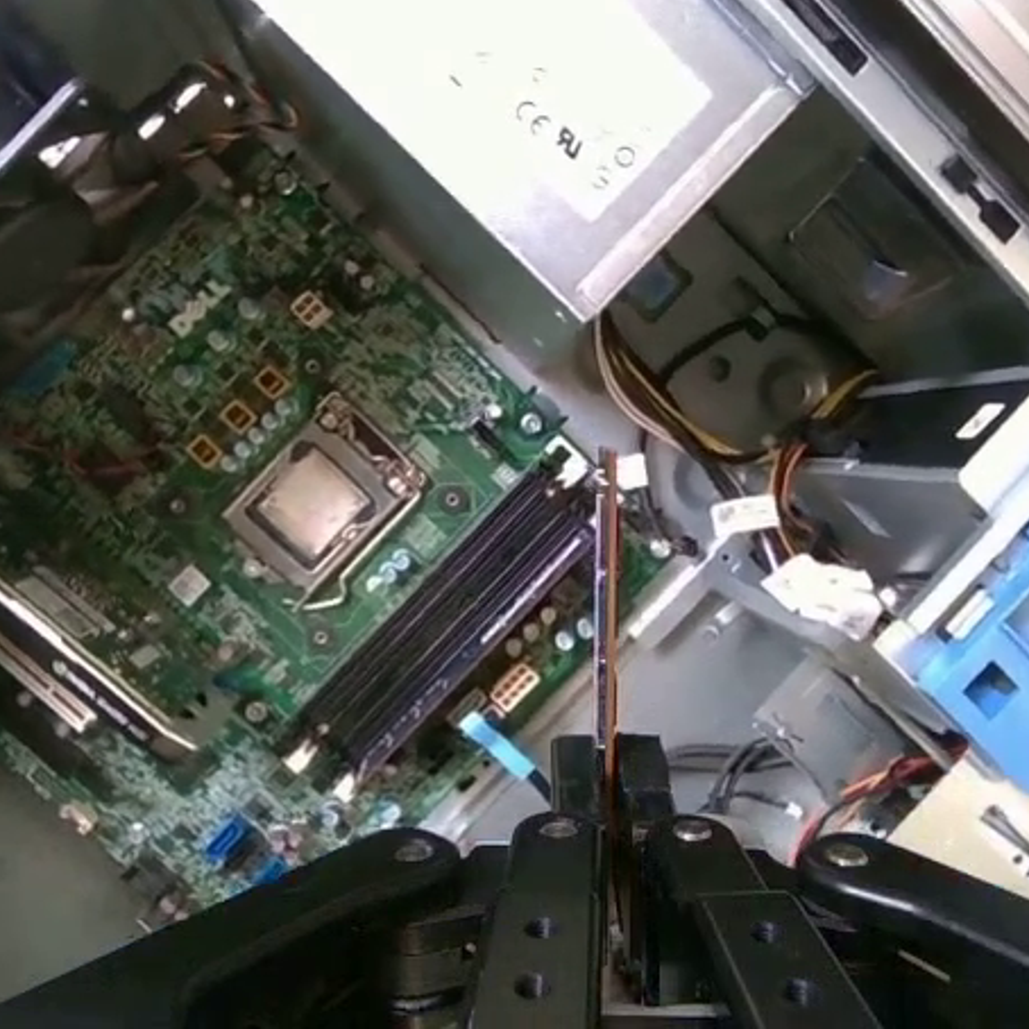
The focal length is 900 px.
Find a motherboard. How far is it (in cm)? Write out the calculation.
Position in the image: (211, 574)
Endpoints: (3, 756), (429, 298)
Size in pixels = √((429 − 3)² + (756 − 298)²) = 625 px
Actual size ≈ 24.4 cm
Distance from the camera = focal length × actual size / size in pixels = 900 × 24.4 / 625 = 35.1 cm
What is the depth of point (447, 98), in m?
0.207
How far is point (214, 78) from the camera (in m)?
0.287
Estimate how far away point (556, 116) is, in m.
0.209
